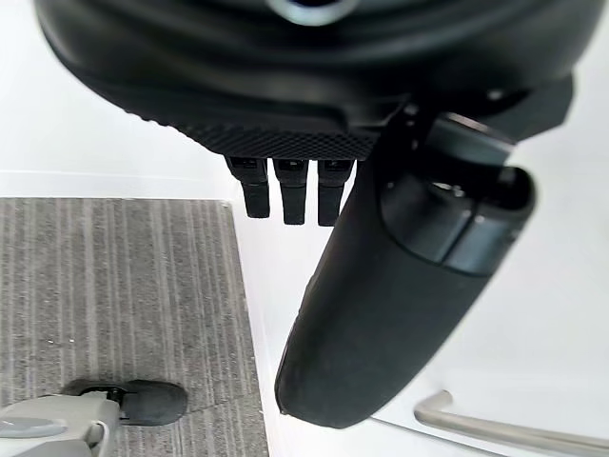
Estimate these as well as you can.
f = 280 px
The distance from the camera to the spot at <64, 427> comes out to 0.349 metres.
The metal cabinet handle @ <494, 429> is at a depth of 0.142 metres.
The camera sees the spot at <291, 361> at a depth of 0.068 metres.
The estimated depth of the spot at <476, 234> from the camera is 0.041 metres.
